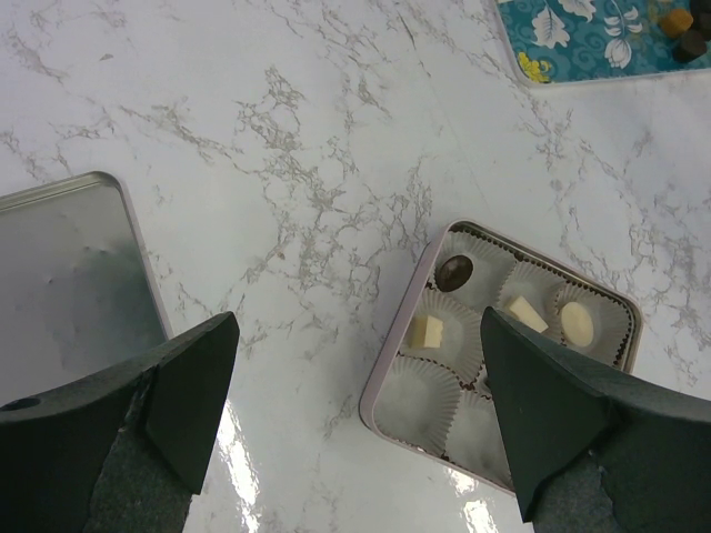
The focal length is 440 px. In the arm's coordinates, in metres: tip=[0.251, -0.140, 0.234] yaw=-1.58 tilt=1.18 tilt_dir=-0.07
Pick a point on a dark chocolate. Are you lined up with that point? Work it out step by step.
Dark chocolate: pixel (453, 272)
Going straight down, the gripper lands at: (324, 369)
Gap right in the picture ≈ 0.107 m
Gap up in the picture ≈ 0.080 m
Picture right, in the arm's axes = (cos(yaw), sin(yaw)) = (cos(-1.58), sin(-1.58)) = (-0.009, -1.000)
Picture up, in the arm's axes = (-sin(yaw), cos(yaw)) = (1.000, -0.009)
Move = gap right * picture right + gap up * picture up = 0.107 * (-0.009, -1.000) + 0.080 * (1.000, -0.009) = (0.079, -0.108) m
Goal = tip + move = (0.251, -0.140) + (0.079, -0.108) = (0.330, -0.248) m
Distance to move = sqrt(0.079^2 + (-0.108)^2) = 0.134 m
Lined up (within 0.02 m)? 0.134 >= 0.02, so no
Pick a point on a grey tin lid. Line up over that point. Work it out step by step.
Grey tin lid: pixel (67, 289)
Going straight down, the gripper lands at: (324, 369)
Gap right in the picture ≈ -0.209 m
Gap up in the picture ≈ 0.061 m
Picture right, in the arm's axes = (cos(yaw), sin(yaw)) = (cos(-1.58), sin(-1.58)) = (-0.009, -1.000)
Picture up, in the arm's axes = (-sin(yaw), cos(yaw)) = (1.000, -0.009)
Move = gap right * picture right + gap up * picture up = -0.209 * (-0.009, -1.000) + 0.061 * (1.000, -0.009) = (0.063, 0.208) m
Goal = tip + move = (0.251, -0.140) + (0.063, 0.208) = (0.314, 0.068) m
Distance to move = sqrt(0.063^2 + 0.208^2) = 0.217 m
Lined up before moving (within 0.02 m)? 0.217 >= 0.02, so no
